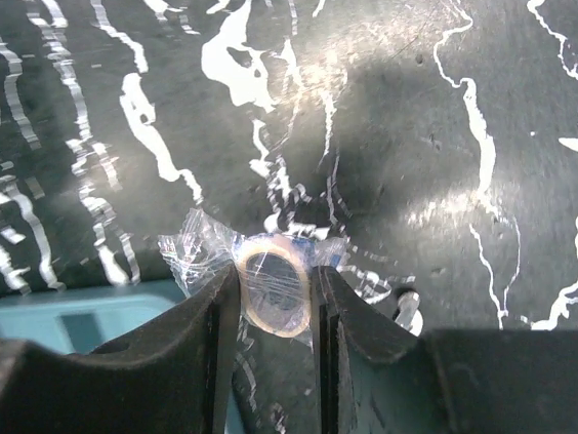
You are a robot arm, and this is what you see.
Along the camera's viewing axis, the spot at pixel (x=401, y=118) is 17.2 cm out.
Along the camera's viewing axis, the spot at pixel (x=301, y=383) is 22.5 cm out.
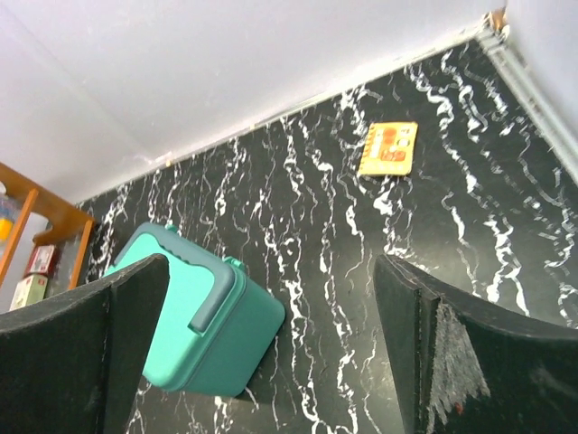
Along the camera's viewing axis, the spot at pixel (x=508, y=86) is 55.2 cm out.
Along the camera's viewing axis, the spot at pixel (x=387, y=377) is 42.2 cm out.
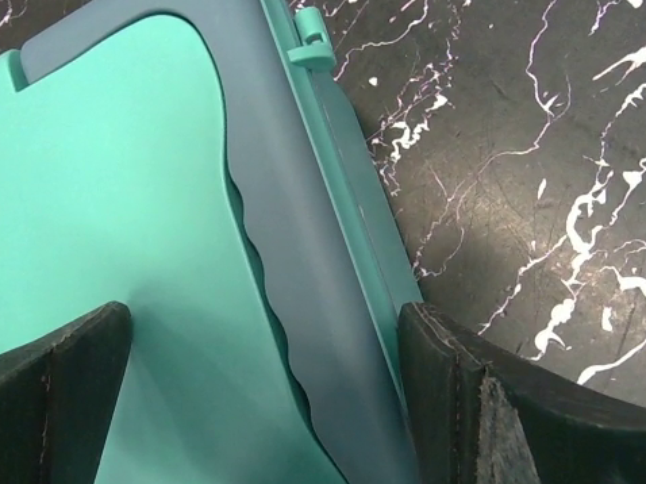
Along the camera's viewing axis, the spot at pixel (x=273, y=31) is 14.5 cm out.
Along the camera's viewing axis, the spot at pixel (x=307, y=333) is 13.6 cm out.
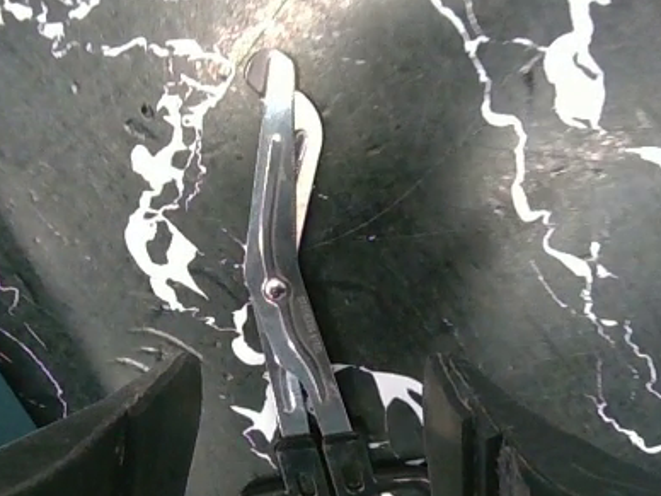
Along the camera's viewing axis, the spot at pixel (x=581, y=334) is 16.8 cm out.
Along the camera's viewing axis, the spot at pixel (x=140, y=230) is 16.8 cm out.
